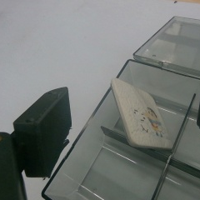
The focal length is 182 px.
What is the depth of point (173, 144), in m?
0.154
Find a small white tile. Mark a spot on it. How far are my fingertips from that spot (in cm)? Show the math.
Where the fingertips would meet: at (135, 110), depth ≈ 11.2 cm
Small white tile: at (141, 113), depth ≈ 13.9 cm
Ahead = object depth − fingertip depth = 13.9 − 11.2 = 2.7 cm
Right of the fingertips ≈ 0.6 cm
Down from the fingertips ≈ 0.4 cm
Straight-line distance = √(ahead² + right² + down²) = √(2.7² + 0.6² + 0.4²) = 2.8 cm
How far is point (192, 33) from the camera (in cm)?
22.4
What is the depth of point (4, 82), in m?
0.238
